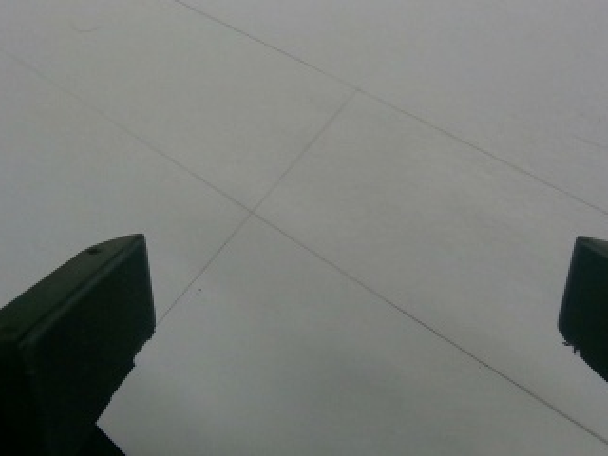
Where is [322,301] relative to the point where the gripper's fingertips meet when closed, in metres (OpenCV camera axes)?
(-0.004, 0.026, 0.071)

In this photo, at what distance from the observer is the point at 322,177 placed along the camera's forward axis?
0.685 ft

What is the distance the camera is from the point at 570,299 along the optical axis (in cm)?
8.9

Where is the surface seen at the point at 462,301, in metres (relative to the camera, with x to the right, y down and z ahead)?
(0.069, 0.032, 0.178)

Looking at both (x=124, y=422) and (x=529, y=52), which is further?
(x=529, y=52)

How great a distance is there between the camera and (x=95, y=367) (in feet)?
0.225

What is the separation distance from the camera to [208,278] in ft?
0.628

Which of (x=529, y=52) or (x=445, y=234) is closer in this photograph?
(x=445, y=234)

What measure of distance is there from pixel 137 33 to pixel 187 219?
13.9 centimetres

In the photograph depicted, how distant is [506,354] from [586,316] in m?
0.093

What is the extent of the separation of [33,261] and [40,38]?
0.155m

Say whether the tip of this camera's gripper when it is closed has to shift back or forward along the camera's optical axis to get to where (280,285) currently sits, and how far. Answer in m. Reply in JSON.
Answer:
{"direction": "forward", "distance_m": 0.075}

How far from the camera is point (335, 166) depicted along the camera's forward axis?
211 mm

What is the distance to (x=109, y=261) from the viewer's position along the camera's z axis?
0.247ft

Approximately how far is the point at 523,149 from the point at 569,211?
0.039 metres

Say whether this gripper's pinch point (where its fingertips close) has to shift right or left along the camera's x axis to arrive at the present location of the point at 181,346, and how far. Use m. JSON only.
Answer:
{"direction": "left", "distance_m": 0.065}

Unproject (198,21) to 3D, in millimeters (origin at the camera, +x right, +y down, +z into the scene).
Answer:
(-66, -130, 262)

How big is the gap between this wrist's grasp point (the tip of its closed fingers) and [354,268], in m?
0.078

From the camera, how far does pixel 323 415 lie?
16.4 centimetres

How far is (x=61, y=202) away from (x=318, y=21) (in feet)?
0.589

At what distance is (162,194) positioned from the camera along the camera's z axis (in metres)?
0.211

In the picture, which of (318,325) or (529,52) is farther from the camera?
(529,52)

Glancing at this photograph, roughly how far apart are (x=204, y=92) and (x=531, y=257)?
0.192m

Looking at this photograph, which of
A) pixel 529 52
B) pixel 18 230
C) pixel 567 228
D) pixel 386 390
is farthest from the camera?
pixel 529 52

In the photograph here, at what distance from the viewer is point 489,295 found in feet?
0.585

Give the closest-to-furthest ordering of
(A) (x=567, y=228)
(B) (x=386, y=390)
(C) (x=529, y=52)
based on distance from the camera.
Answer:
(B) (x=386, y=390) < (A) (x=567, y=228) < (C) (x=529, y=52)

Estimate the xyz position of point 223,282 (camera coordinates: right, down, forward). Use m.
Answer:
(-0.037, 0.025, 0.190)
